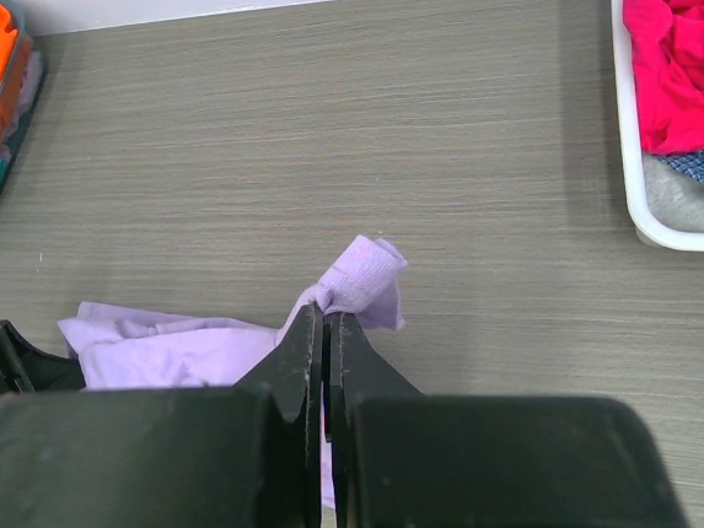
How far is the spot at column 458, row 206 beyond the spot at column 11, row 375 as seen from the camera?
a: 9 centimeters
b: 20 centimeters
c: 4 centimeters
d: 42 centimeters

a

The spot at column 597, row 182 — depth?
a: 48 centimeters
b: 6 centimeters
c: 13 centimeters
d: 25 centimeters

a

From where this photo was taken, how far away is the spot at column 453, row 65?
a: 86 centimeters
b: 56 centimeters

b

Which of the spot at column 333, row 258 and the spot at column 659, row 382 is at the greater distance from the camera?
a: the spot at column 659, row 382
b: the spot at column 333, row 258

b

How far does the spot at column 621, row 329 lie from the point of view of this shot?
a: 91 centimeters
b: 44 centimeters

b

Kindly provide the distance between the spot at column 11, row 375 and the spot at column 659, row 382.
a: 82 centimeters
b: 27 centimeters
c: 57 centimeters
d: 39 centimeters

c

